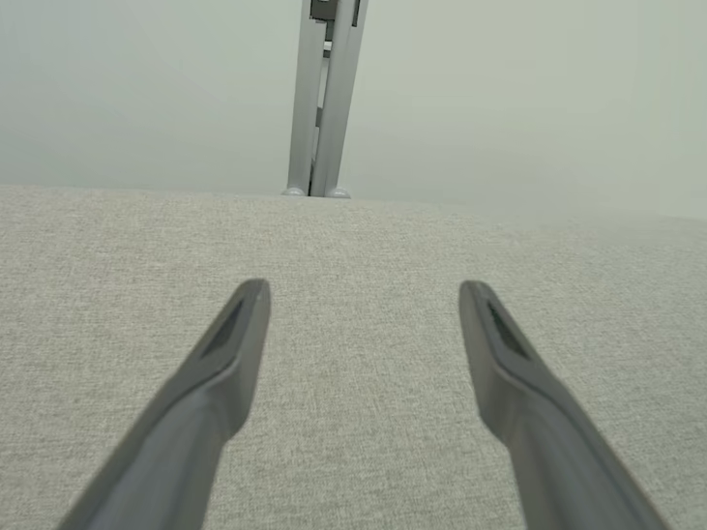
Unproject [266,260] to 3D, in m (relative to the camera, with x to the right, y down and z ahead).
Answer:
(-0.055, -0.003, 0.296)

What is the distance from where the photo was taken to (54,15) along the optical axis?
1.664 ft

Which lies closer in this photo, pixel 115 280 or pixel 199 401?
pixel 199 401

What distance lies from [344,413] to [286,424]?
2.6 centimetres

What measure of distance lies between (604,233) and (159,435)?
17.59 inches

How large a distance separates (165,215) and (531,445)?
0.317 m

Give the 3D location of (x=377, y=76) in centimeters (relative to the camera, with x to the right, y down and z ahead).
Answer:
(3.3, -25.4, 63.7)

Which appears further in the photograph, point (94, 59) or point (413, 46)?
point (413, 46)

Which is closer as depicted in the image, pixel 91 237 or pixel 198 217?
pixel 91 237

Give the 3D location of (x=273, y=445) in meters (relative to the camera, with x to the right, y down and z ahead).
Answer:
(-0.033, 0.074, 0.191)

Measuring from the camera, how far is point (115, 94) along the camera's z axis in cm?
56.7

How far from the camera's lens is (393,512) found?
17.7cm

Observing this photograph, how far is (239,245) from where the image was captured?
0.308 metres

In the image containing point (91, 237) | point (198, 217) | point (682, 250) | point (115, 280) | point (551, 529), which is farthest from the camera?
point (682, 250)

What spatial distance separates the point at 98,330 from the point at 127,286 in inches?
1.39

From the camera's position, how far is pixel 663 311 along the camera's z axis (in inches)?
12.67

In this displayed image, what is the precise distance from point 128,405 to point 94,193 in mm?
221

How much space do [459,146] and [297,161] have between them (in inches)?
9.87

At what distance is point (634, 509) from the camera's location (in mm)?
57

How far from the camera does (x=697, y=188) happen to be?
0.906 metres

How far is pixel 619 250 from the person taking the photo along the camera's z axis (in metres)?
0.399

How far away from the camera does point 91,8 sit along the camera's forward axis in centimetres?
51.1

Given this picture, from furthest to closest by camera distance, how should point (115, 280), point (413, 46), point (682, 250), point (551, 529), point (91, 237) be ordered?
point (413, 46), point (682, 250), point (91, 237), point (115, 280), point (551, 529)
